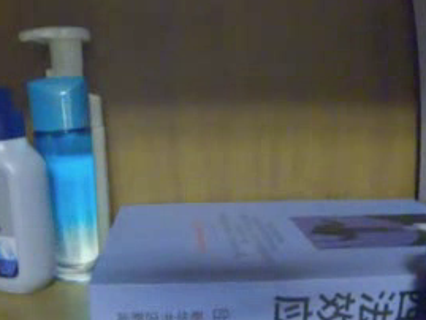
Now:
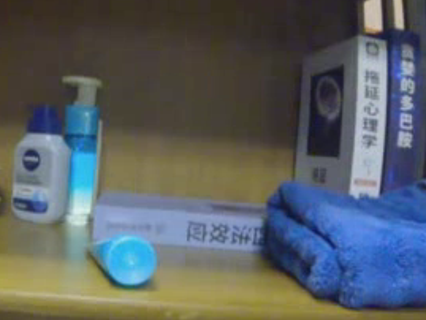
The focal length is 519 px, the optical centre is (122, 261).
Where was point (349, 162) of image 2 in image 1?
out of view
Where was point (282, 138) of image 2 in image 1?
[395, 93]
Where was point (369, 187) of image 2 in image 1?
out of view
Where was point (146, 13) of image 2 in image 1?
out of view
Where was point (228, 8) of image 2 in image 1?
out of view
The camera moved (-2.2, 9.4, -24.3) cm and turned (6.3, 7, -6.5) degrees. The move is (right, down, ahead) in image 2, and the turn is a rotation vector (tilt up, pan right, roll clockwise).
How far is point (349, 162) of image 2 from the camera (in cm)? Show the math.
Match in image 1: out of view, so can't triangulate
Depth ~ 47.1 cm
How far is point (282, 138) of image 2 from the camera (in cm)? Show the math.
Match in image 1: (395, 93)
Lens distortion: too large to triangulate
Depth ~ 62.7 cm
